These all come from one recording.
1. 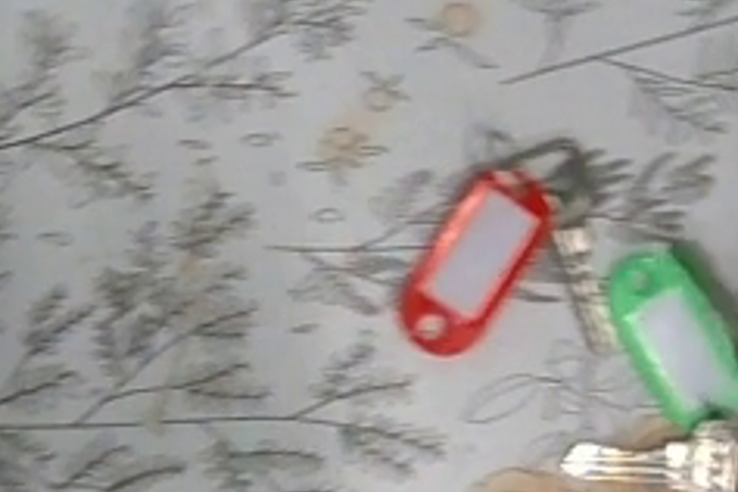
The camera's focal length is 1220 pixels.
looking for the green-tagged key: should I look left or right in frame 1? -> Right.
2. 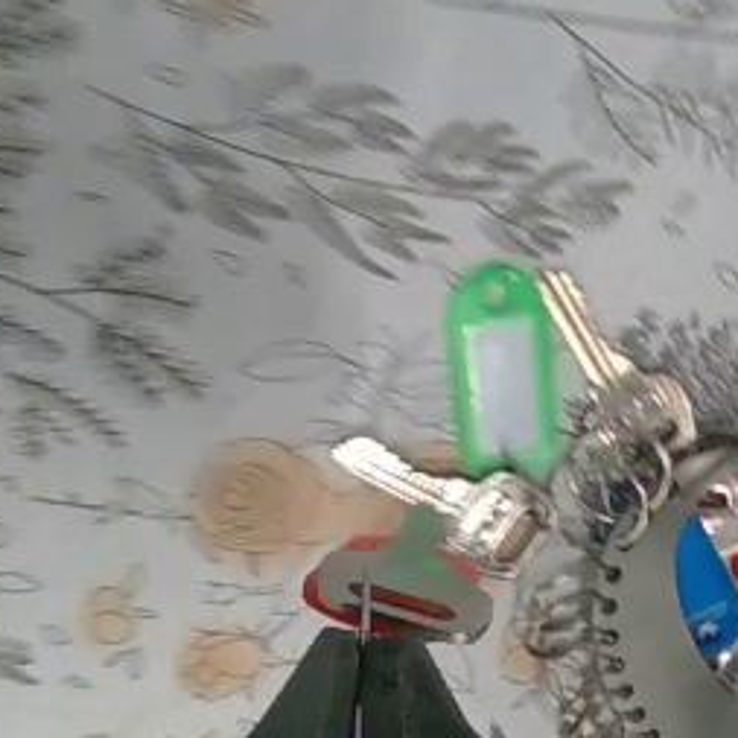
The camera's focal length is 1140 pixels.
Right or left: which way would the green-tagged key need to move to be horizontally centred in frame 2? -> Left.
